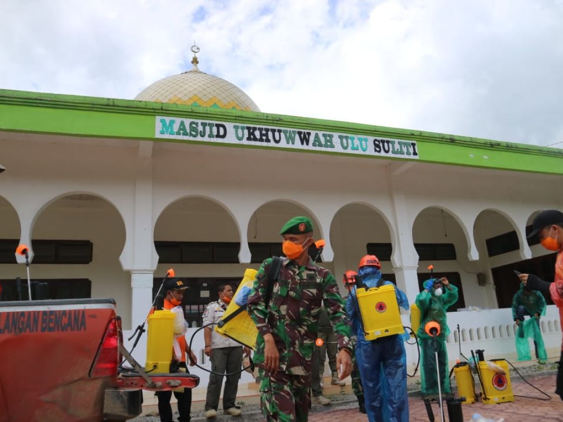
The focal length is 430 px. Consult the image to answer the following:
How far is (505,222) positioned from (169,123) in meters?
9.62

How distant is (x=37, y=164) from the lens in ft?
22.5

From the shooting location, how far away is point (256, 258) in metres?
10.2

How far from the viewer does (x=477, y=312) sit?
860 cm

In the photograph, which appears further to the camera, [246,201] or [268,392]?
[246,201]

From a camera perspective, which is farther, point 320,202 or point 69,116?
point 320,202

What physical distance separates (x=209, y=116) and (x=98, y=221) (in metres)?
4.05

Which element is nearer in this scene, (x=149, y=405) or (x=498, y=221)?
(x=149, y=405)

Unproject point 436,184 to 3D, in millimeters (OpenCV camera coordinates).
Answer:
(3352, -576, 9312)

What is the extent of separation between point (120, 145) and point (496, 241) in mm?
10348

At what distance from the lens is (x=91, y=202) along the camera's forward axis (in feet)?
29.7

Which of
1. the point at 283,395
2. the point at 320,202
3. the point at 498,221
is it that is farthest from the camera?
the point at 498,221

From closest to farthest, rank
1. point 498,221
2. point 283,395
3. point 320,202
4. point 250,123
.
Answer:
1. point 283,395
2. point 250,123
3. point 320,202
4. point 498,221

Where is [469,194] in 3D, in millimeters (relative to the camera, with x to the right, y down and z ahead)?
(4189, -359, 9612)

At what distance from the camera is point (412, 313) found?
570 centimetres

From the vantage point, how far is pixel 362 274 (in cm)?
429

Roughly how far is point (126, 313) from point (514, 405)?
7000mm

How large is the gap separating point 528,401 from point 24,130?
287 inches

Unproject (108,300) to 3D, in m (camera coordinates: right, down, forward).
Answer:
(-0.99, 0.51, 2.46)

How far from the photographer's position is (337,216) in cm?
1096

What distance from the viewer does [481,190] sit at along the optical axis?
976cm

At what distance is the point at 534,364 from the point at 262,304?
7.11 meters

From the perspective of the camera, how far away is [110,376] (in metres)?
2.37
